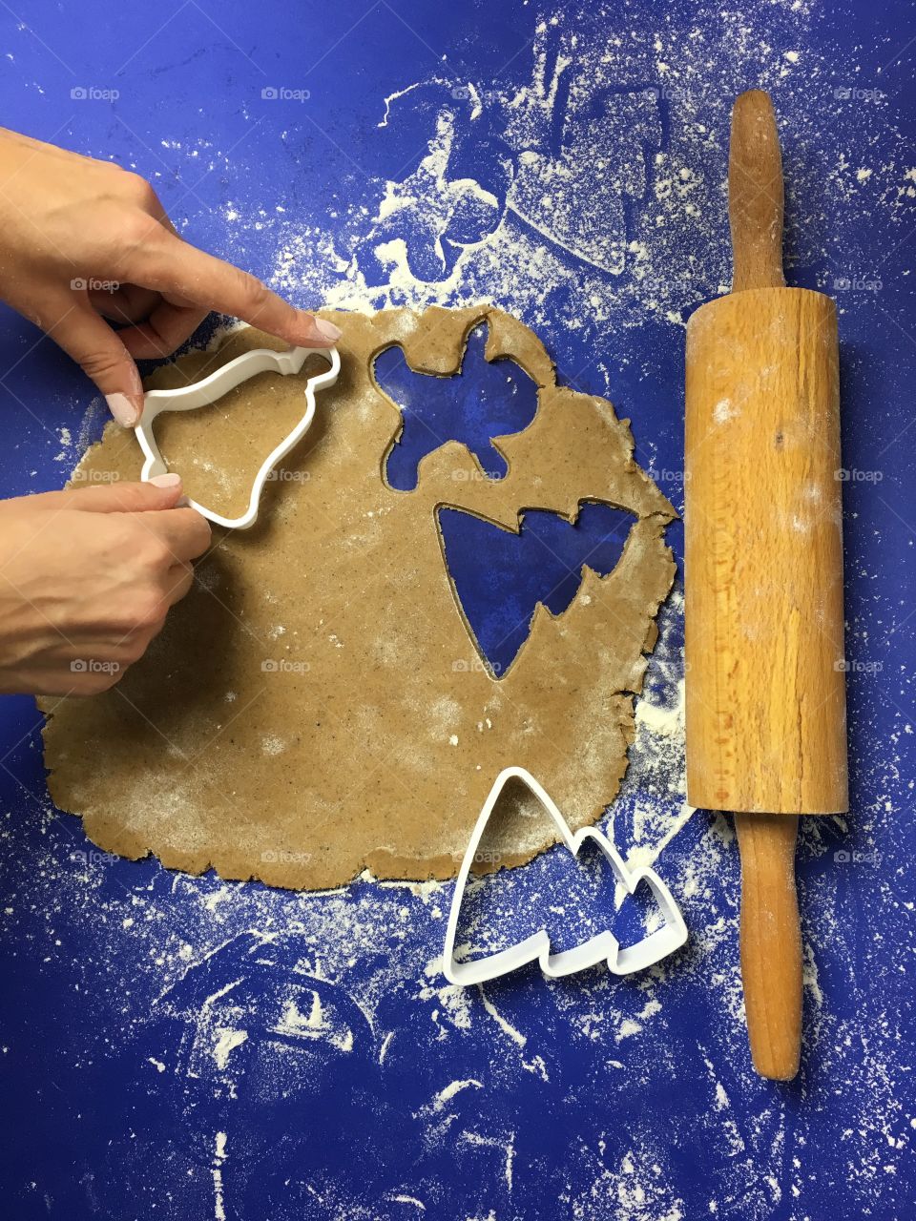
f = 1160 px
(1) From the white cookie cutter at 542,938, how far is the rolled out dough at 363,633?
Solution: ~15 cm
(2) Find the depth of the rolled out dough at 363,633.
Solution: ~51 cm
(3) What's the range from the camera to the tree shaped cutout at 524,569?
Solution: ~52 cm
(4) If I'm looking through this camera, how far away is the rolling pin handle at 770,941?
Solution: ~46 cm
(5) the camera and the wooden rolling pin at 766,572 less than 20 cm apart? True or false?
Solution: false
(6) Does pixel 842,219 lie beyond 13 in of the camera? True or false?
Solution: true
